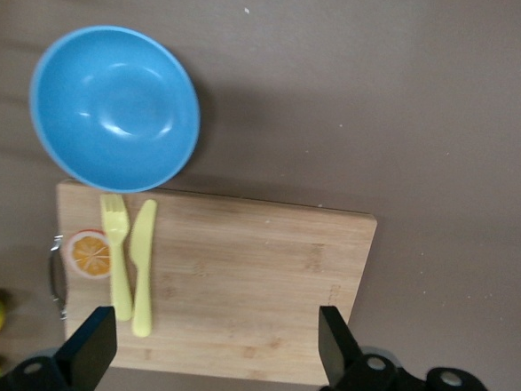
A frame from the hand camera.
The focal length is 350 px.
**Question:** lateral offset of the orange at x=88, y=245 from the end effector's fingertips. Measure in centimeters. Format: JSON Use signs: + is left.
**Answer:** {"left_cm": 14.9}

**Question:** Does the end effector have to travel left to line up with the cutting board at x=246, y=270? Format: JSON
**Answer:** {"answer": false}

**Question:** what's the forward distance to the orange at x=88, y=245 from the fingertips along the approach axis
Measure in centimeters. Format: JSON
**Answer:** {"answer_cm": 19.5}

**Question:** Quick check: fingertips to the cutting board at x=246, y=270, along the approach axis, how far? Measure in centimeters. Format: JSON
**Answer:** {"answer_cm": 20.9}

